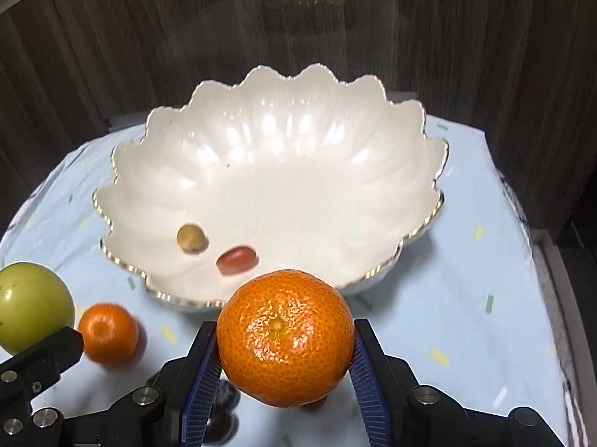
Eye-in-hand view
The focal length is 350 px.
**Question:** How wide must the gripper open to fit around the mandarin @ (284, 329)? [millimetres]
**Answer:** Around 43 millimetres, I'd say.

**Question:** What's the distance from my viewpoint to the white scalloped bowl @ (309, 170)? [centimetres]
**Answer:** The camera is 33.5 centimetres from the white scalloped bowl @ (309, 170).

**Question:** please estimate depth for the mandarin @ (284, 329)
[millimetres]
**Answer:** Around 98 millimetres.

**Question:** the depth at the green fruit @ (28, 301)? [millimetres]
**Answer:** It's 120 millimetres away.

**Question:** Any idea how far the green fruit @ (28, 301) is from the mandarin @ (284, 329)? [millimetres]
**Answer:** They're about 113 millimetres apart.

